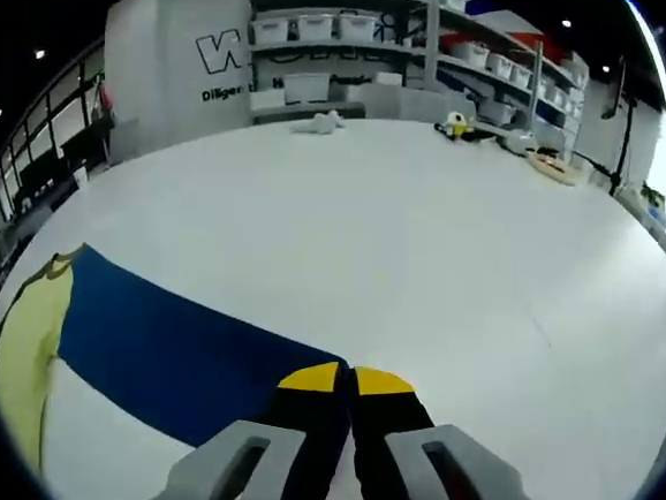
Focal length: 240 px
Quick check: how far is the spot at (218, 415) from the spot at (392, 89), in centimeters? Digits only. 214.0
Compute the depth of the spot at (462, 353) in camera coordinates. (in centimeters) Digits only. 15.2
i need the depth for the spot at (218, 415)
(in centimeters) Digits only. 11.4
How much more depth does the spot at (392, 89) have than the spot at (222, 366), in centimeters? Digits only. 148.6
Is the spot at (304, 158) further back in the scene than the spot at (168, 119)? No
